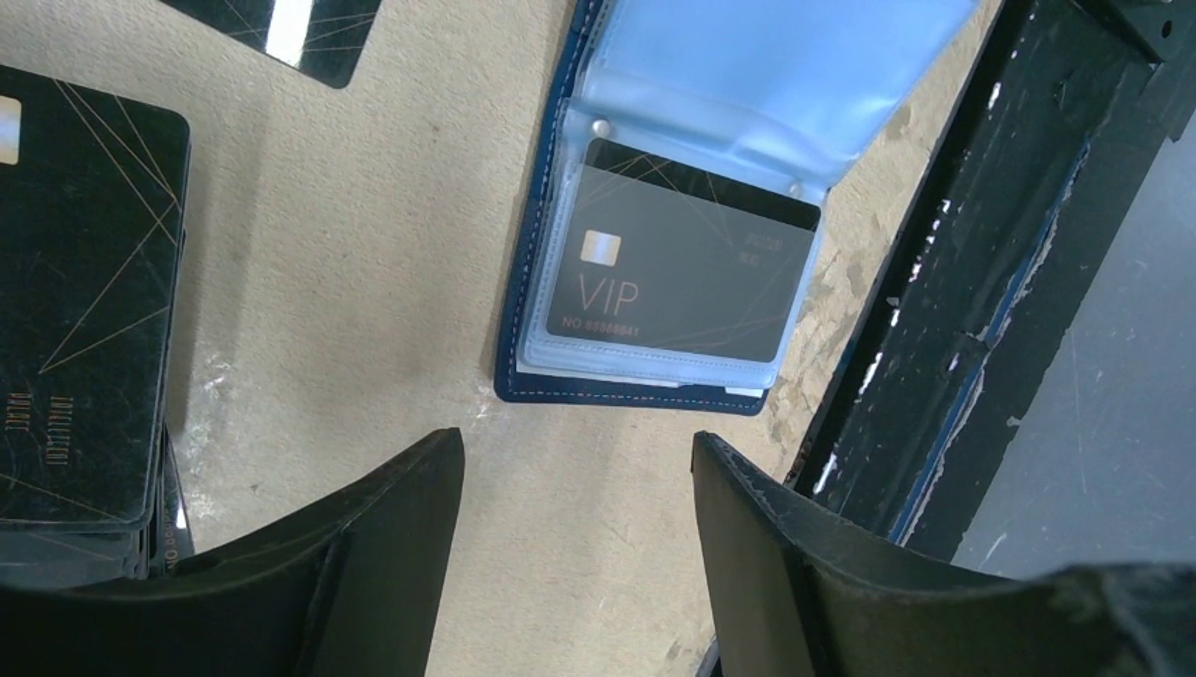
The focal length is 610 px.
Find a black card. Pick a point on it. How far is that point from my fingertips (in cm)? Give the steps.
Where the fingertips would meet: at (574, 443), depth ≈ 14.8 cm
Black card: at (687, 243), depth ≈ 17.8 cm
Ahead = object depth - fingertip depth = 17.8 - 14.8 = 3.0 cm
Right of the fingertips ≈ 3.1 cm
Down from the fingertips ≈ -5.4 cm
Straight-line distance = sqrt(ahead^2 + right^2 + down^2) = sqrt(3.0^2 + 3.1^2 + (-5.4)^2) = 6.9 cm
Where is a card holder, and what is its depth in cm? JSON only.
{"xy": [719, 106], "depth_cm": 16.8}
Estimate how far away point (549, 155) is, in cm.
16.2
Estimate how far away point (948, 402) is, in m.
0.266
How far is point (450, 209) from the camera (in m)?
0.159
